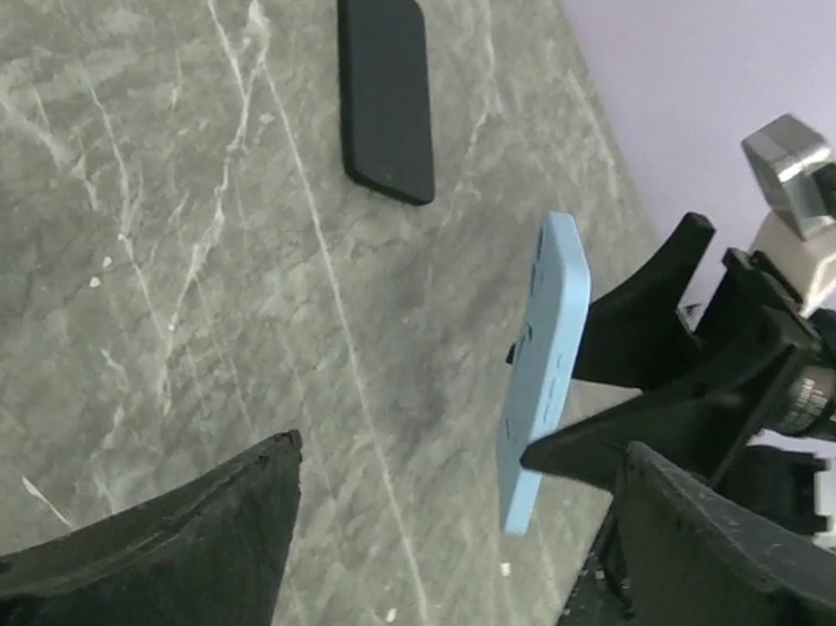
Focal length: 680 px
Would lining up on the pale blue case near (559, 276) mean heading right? yes
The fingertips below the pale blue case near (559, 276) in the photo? Yes.
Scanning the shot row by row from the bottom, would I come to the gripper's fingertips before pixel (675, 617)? No.
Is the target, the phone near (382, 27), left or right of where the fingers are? Left, as far as I can tell.
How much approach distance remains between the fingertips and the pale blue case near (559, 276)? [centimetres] 11.5 centimetres from the fingertips.
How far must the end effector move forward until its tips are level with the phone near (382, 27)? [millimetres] 355 millimetres forward.
